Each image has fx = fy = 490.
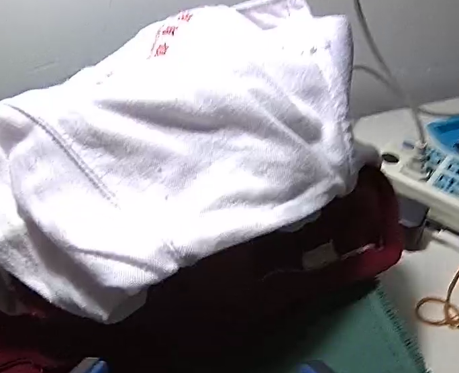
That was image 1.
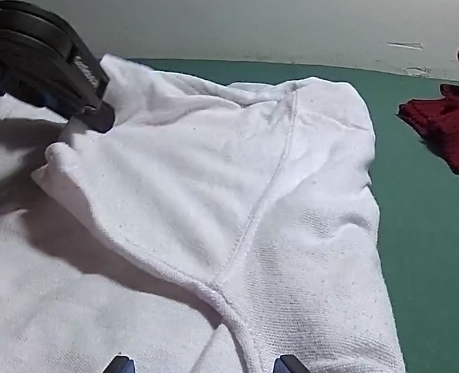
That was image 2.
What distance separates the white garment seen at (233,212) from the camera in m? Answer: 0.204
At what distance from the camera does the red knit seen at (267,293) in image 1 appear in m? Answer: 0.297
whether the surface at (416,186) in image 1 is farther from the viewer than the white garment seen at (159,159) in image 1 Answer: Yes
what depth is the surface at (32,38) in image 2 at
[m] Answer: 0.201
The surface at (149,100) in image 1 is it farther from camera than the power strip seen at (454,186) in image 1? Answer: No
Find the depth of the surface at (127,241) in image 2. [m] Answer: 0.188
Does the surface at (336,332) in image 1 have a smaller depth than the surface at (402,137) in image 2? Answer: Yes
